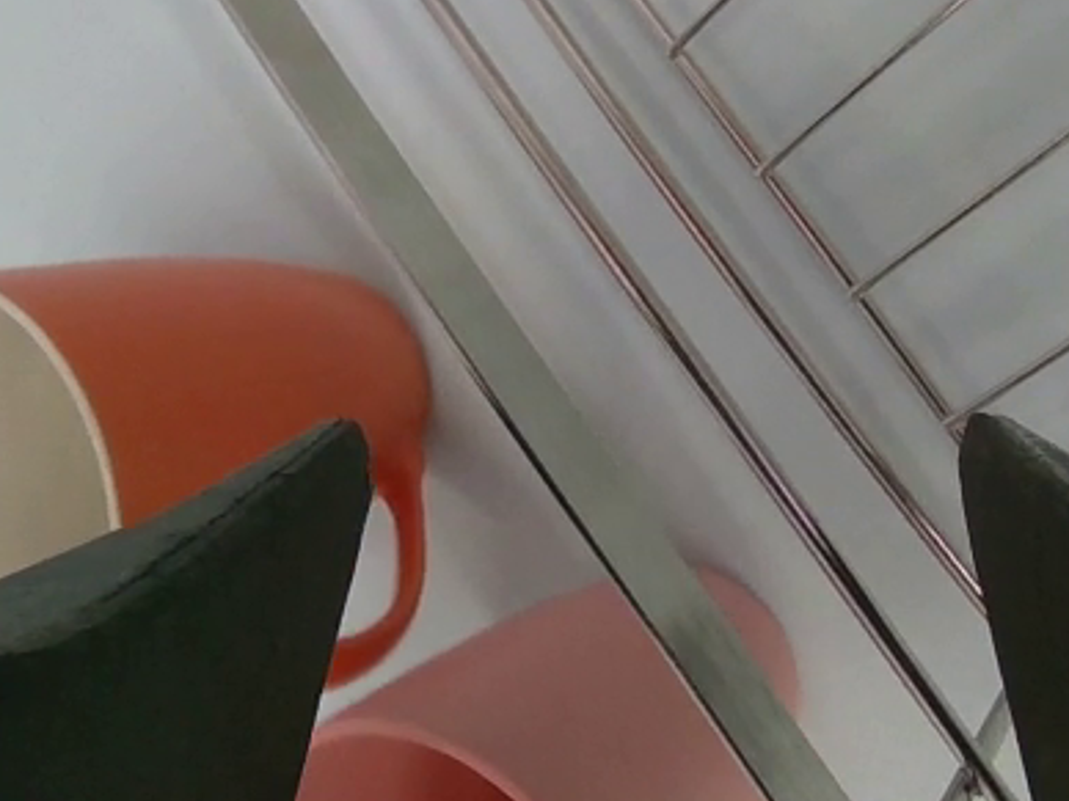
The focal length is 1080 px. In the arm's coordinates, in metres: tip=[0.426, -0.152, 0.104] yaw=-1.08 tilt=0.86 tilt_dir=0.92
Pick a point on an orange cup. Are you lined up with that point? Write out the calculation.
Orange cup: pixel (42, 406)
Going straight down, the gripper lands at: (847, 355)
Error right in the picture: about -0.164 m
Error up in the picture: about -0.012 m
Picture right, in the arm's axes = (cos(yaw), sin(yaw)) = (cos(-1.08), sin(-1.08)) = (0.471, -0.882)
Picture up, in the arm's axes = (-sin(yaw), cos(yaw)) = (0.882, 0.471)
Move = error right * picture right + error up * picture up = -0.164 * (0.471, -0.882) + (-0.012) * (0.882, 0.471) = (-0.088, 0.139) m
Goal = tip + move = (0.426, -0.152) + (-0.088, 0.139) = (0.338, -0.013) m
Length of the move = sqrt((-0.088)^2 + 0.139^2) = 0.165 m
Lined up (within 0.02 m)? 0.165 >= 0.02, so no
